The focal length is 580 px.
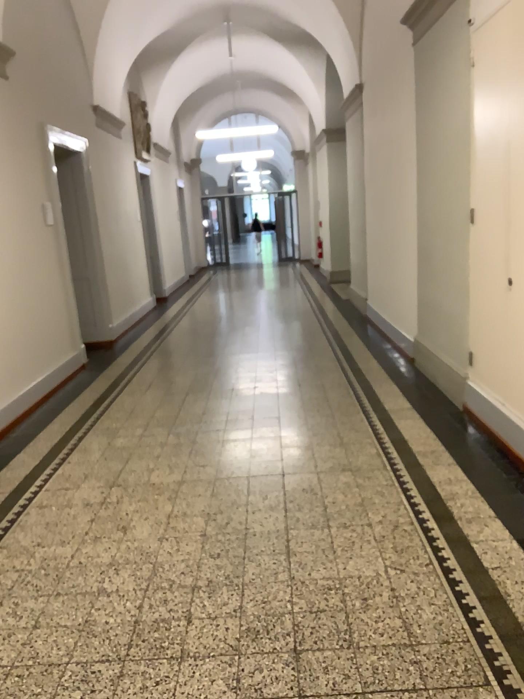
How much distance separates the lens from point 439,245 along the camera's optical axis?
4.62 m

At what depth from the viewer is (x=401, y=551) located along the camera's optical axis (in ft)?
8.43

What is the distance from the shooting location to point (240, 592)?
93.3 inches

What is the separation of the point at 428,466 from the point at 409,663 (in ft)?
5.02

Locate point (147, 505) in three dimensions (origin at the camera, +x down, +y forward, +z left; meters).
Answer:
(0.85, 3.15, 0.62)

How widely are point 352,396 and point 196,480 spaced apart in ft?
5.81

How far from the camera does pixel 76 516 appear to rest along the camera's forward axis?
3.07 m

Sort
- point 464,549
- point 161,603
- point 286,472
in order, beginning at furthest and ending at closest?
point 286,472 > point 464,549 > point 161,603

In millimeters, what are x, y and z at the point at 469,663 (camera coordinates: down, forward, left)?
(1045, 1934, -683)

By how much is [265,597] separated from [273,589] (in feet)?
0.19

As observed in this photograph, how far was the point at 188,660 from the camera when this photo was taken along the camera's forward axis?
2031mm

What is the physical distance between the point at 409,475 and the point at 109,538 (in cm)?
165

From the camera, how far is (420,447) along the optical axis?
3637 mm

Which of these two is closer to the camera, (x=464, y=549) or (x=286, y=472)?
(x=464, y=549)

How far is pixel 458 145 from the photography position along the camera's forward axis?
4.02 meters

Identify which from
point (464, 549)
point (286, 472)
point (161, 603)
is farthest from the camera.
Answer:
point (286, 472)

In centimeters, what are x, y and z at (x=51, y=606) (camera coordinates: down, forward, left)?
(105, 237, 86)

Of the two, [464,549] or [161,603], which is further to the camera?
[464,549]

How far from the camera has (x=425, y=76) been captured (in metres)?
4.48

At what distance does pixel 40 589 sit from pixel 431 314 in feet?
12.0

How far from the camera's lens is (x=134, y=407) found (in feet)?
15.9

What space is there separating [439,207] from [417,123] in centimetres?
82
